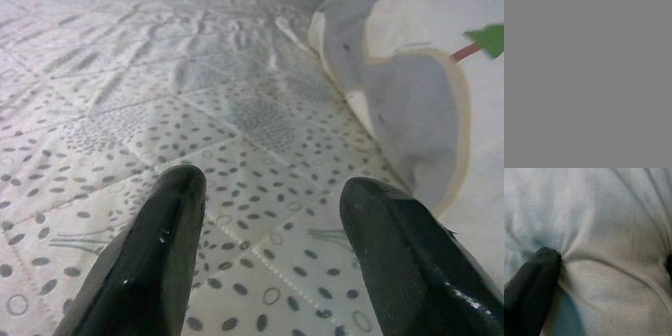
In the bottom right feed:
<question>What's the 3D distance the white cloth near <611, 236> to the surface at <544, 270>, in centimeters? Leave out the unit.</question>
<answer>3.7</answer>
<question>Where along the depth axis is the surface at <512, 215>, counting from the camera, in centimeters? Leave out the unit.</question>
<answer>9.7</answer>
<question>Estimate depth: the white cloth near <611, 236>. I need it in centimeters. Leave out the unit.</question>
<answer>8.6</answer>
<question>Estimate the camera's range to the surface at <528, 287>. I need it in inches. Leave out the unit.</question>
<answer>2.6</answer>
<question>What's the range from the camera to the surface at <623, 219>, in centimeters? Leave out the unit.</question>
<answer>8.5</answer>
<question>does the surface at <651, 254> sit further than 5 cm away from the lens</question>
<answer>Yes.</answer>
